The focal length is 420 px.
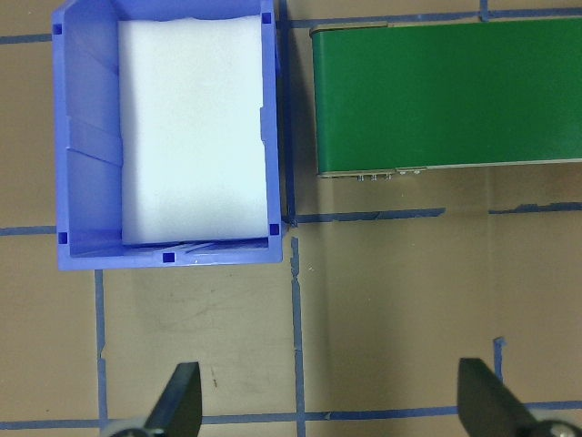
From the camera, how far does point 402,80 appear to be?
446mm

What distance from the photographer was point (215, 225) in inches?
19.37

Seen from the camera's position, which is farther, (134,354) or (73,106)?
(134,354)

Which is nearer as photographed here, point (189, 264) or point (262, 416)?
point (189, 264)

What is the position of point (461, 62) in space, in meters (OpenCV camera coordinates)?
(0.176, -0.165, 0.444)

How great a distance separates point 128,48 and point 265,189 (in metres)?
0.236

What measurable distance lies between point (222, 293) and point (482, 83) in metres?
0.378

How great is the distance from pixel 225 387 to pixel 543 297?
400 mm

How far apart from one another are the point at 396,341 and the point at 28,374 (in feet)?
1.503

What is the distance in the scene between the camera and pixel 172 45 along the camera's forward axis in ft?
1.645

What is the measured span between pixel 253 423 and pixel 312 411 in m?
0.074

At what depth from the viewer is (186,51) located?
501mm

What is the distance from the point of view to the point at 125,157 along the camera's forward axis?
1.630ft

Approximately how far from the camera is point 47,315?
1.718ft

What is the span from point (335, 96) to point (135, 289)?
0.332 m

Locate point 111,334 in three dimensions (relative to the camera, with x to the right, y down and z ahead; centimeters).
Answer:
(-22.7, 14.3, 52.1)

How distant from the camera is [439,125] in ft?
1.457

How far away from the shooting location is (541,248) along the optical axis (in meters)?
0.506

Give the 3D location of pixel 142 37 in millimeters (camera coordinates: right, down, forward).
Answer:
(-182, -216, 502)

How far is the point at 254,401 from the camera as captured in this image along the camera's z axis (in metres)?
0.515
